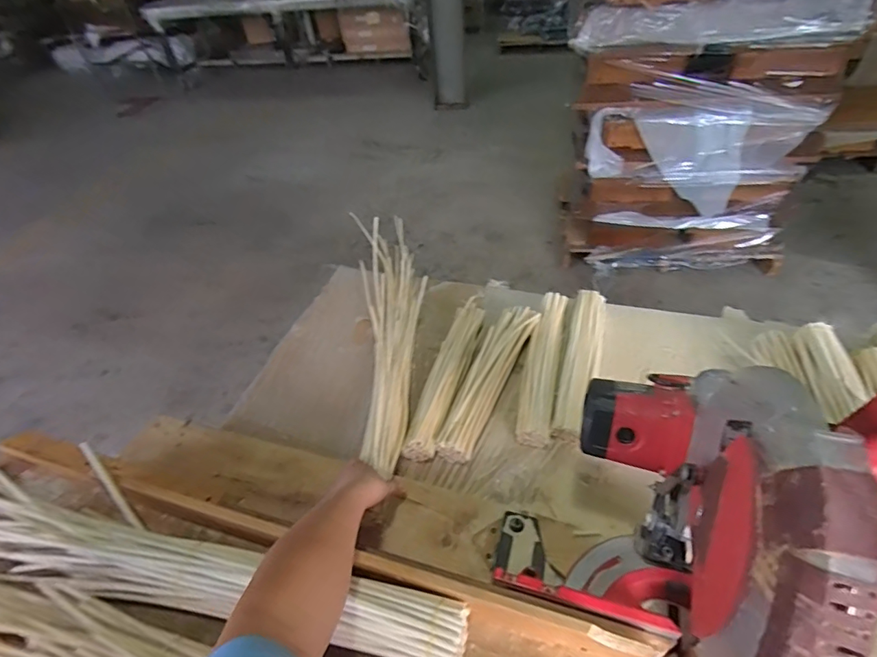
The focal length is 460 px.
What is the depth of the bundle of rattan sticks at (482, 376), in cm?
91.9
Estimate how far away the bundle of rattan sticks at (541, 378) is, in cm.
92.0
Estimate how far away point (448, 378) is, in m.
0.905
